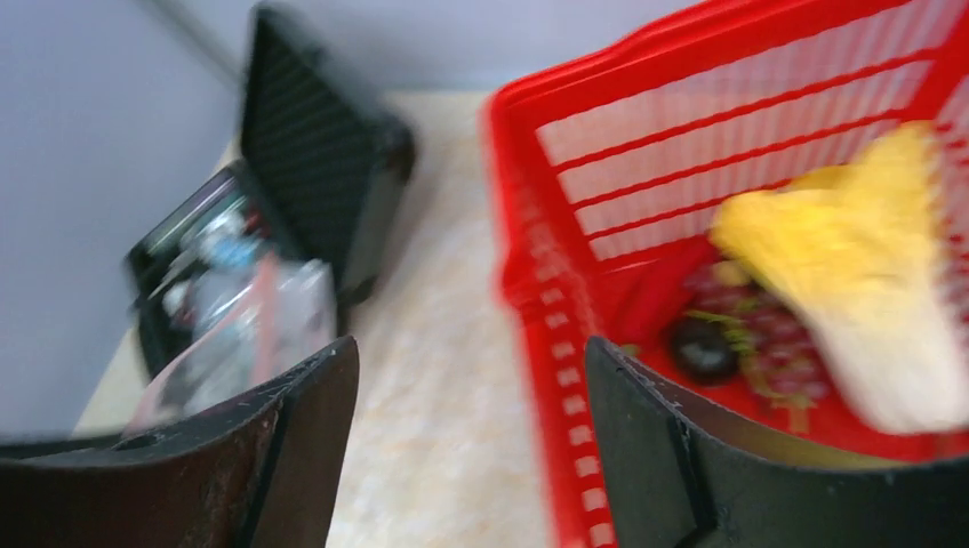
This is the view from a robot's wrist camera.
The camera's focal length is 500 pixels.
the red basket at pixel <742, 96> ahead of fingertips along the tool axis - 24 centimetres.
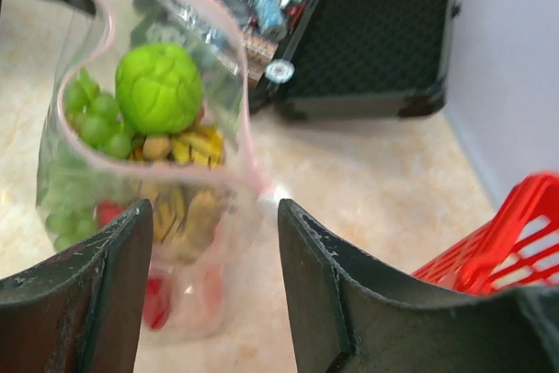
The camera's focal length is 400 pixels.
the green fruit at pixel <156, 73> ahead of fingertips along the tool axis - 14 centimetres.
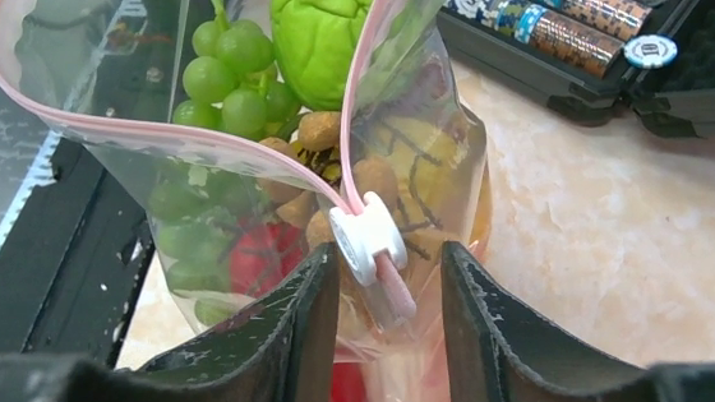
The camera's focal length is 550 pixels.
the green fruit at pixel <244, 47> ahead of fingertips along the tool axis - 11 centimetres.
